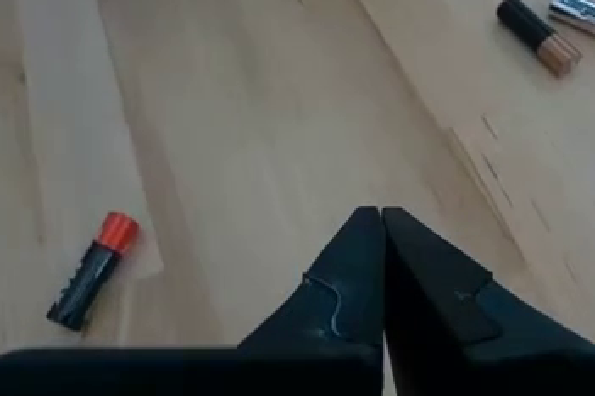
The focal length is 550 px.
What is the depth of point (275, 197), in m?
0.25
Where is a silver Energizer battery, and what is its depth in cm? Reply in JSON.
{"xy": [573, 7], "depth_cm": 28.1}
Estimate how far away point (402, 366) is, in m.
0.09
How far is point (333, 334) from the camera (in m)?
0.06
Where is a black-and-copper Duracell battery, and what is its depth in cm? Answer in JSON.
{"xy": [68, 312], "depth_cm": 21.4}
